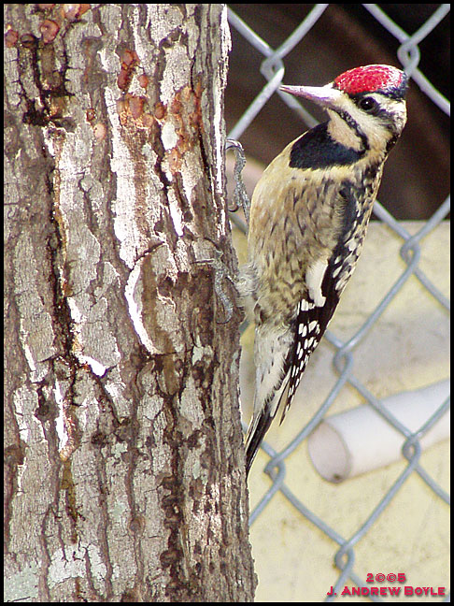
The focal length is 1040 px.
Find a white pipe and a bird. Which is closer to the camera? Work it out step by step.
White pipe: pixel (375, 433), depth: about 52.8 cm
Bird: pixel (315, 227), depth: about 44.2 cm
Depths: 44.2 < 52.8
Closer: bird
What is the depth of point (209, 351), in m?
0.333
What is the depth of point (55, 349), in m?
0.308
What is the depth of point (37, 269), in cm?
30.5
